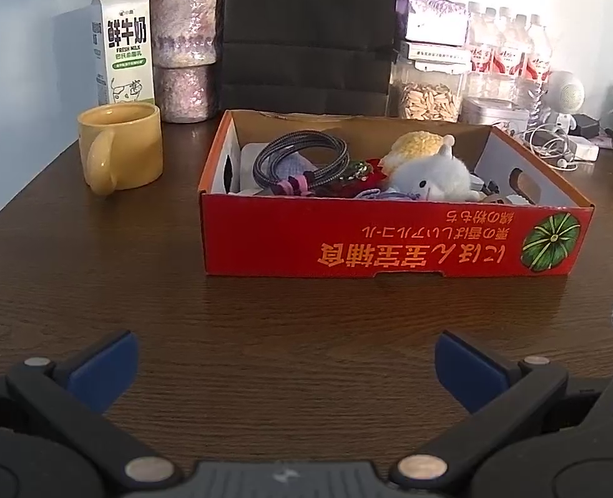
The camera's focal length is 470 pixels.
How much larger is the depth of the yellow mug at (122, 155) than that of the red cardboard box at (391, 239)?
11.2 cm
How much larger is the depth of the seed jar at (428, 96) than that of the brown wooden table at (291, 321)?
35.2 cm
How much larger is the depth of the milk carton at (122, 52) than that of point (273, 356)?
28.4 cm
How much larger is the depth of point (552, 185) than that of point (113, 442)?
34.6 cm
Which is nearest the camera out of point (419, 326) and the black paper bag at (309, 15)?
point (419, 326)
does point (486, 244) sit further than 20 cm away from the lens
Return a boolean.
true
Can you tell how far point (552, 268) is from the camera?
37.7 cm
